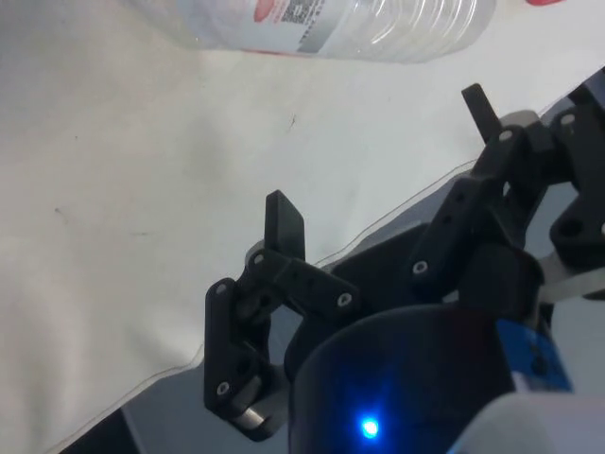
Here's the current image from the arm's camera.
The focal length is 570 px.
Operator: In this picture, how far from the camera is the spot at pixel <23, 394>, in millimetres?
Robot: Roughly 510 millimetres from the viewpoint.
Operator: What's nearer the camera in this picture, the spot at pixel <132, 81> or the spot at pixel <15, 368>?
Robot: It looks like the spot at pixel <132, 81> is nearer.
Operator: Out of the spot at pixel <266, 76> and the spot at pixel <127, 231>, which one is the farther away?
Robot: That would be the spot at pixel <127, 231>.
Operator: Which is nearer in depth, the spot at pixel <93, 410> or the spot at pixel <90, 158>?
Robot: The spot at pixel <90, 158> is in front.
